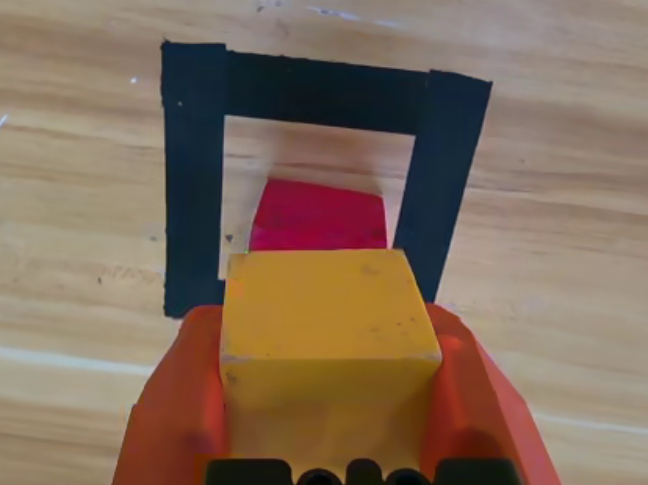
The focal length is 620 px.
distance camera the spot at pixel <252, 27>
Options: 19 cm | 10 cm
19 cm
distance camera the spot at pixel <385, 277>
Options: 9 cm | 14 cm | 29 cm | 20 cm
14 cm
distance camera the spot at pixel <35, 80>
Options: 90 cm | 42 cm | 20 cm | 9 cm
20 cm
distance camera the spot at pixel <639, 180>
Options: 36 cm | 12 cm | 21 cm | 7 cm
21 cm
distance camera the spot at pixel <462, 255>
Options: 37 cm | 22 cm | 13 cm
22 cm
